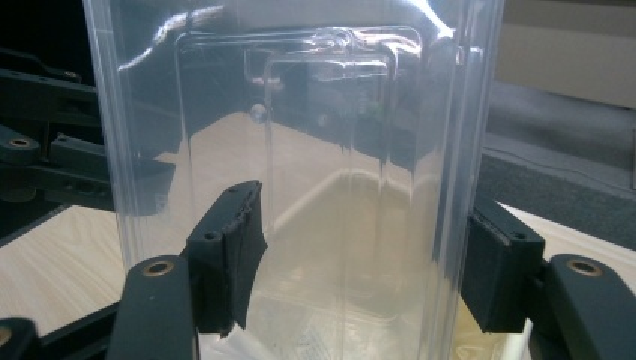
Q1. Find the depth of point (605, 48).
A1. Approximately 127.2 centimeters.

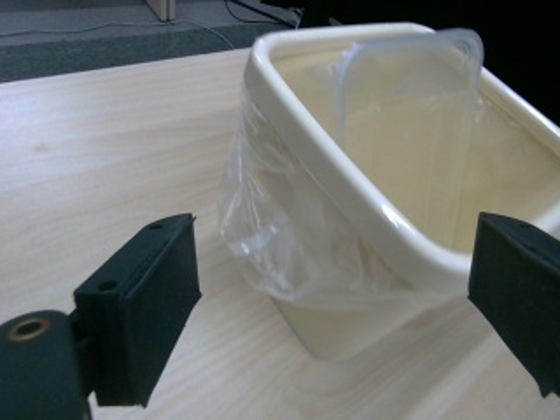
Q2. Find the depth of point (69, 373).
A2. Approximately 5.3 centimeters.

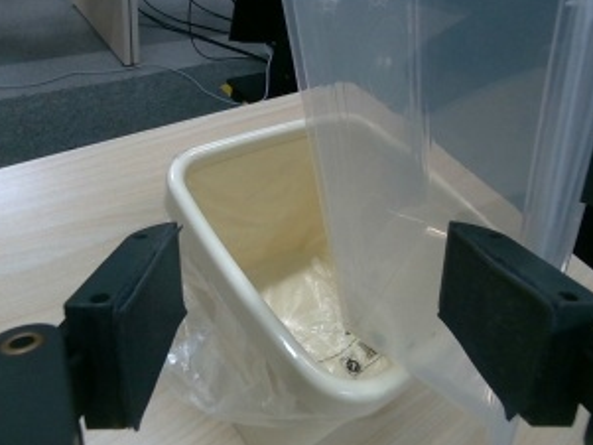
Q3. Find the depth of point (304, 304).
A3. Approximately 35.8 centimeters.

